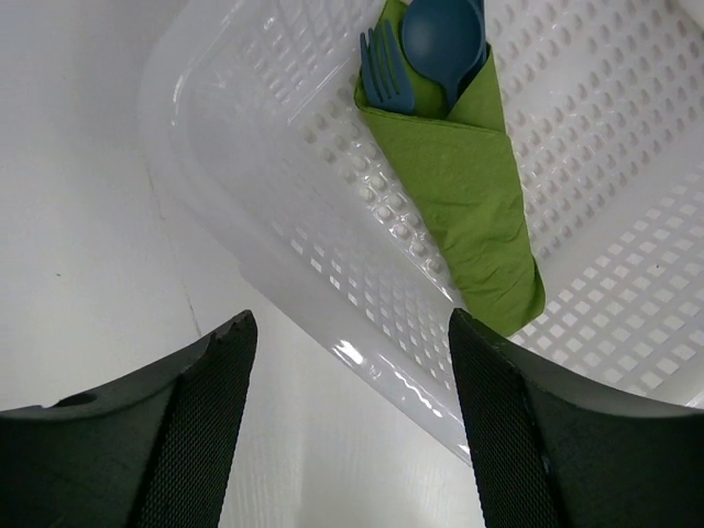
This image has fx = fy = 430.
Is the point at (x=143, y=105) or the point at (x=349, y=122) the nearer one?
The point at (x=143, y=105)
Depth check: is the point at (x=471, y=226) in front of the point at (x=184, y=384) from the camera's point of view?
No
Is the point at (x=629, y=155) further back in the scene than the point at (x=473, y=341)?
Yes
Give me the range from the camera to the point at (x=133, y=341).
About 10.1 in
In three-dimensional space, how far apart are the point at (x=471, y=226) and the point at (x=184, y=384)?
About 7.0 in
Give an estimate of the distance between the point at (x=473, y=341) and the point at (x=143, y=105).
About 4.7 in
